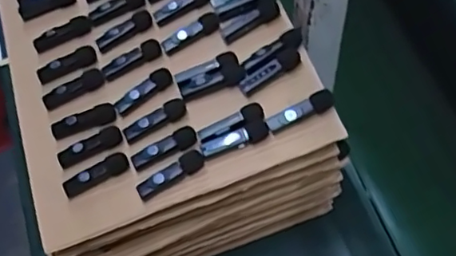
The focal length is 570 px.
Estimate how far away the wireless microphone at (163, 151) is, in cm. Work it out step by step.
Opposite edges: (132, 164), (195, 132)
Physical span parallel to the image plane: about 6.6 cm
Apparent span = sqrt((195 - 132)^2 + (164 - 132)^2) = 71 px
Depth = focal length * physical span / apparent span = 570 * 6.6 / 71 = 53.0 cm
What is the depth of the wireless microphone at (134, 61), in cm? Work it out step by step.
Opposite edges: (103, 74), (160, 45)
Physical span parallel to the image plane: about 6.6 cm
Apparent span = sqrt((160 - 103)^2 + (74 - 45)^2) = 64 px
Depth = focal length * physical span / apparent span = 570 * 6.6 / 64 = 58.8 cm
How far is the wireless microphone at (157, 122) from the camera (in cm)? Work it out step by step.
Opposite edges: (125, 136), (185, 104)
Physical span parallel to the image plane: about 6.6 cm
Apparent span = sqrt((185 - 125)^2 + (136 - 104)^2) = 68 px
Depth = focal length * physical span / apparent span = 570 * 6.6 / 68 = 55.3 cm
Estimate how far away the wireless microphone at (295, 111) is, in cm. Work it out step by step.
Opposite edges: (268, 128), (333, 96)
Physical span parallel to the image plane: about 6.7 cm
Apparent span = sqrt((333 - 268)^2 + (128 - 96)^2) = 72 px
Depth = focal length * physical span / apparent span = 570 * 6.7 / 72 = 53.0 cm
